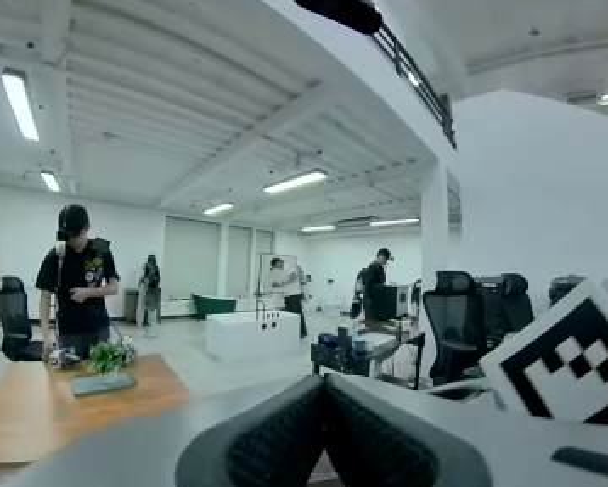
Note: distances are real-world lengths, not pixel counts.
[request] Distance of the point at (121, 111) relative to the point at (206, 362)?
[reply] They're about 357 cm apart.
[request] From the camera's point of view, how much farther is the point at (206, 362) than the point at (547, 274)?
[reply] Just about 109 cm.
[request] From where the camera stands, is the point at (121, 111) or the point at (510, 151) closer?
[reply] The point at (121, 111), I think.
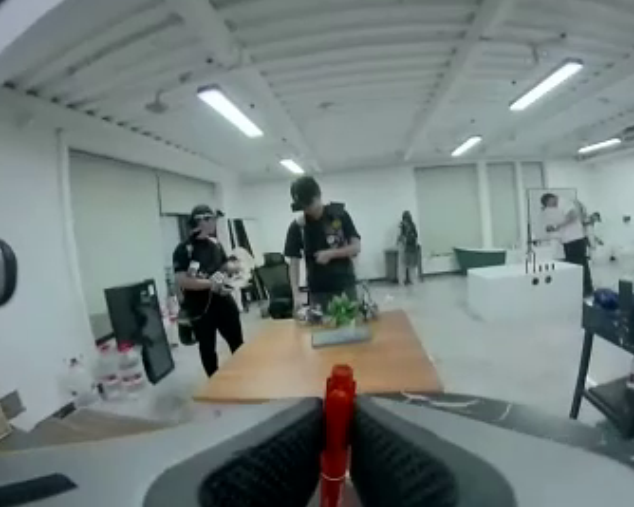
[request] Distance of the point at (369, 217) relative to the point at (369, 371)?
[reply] They're about 509 cm apart.
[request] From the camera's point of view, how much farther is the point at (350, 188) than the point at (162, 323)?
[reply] Just about 290 cm.
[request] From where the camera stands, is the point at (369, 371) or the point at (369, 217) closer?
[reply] The point at (369, 371), I think.
